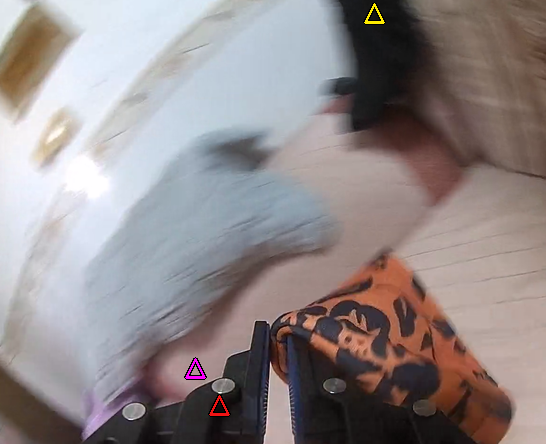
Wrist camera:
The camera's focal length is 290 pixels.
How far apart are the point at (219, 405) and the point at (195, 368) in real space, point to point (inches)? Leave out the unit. 20.7
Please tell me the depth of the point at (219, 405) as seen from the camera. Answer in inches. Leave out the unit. 2.5
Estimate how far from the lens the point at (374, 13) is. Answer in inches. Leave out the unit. 12.9
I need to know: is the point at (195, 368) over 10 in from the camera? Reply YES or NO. YES
